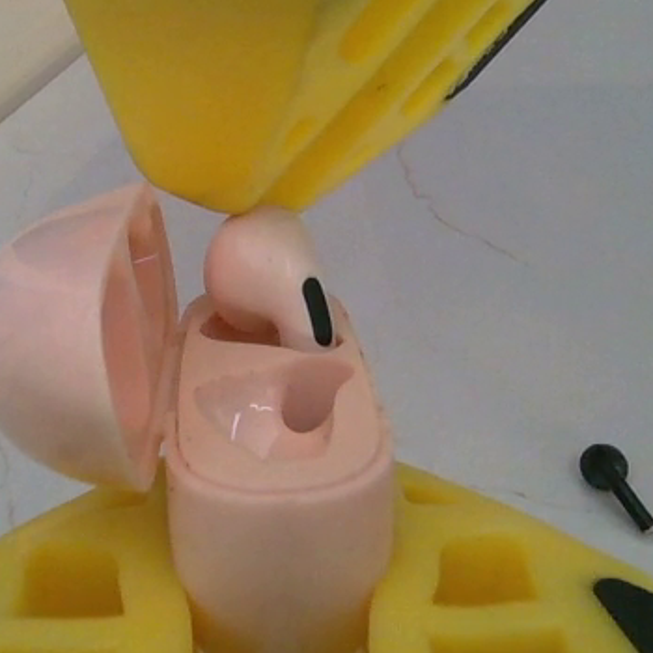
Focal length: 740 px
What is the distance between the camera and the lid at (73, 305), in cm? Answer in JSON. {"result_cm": 6.0}
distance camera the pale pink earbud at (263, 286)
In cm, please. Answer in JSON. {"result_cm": 8.0}
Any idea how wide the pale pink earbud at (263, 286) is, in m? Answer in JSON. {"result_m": 0.012}
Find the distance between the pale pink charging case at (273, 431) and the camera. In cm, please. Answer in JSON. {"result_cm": 6.8}
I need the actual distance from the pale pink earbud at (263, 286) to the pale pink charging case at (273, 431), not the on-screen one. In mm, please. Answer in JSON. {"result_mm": 18}
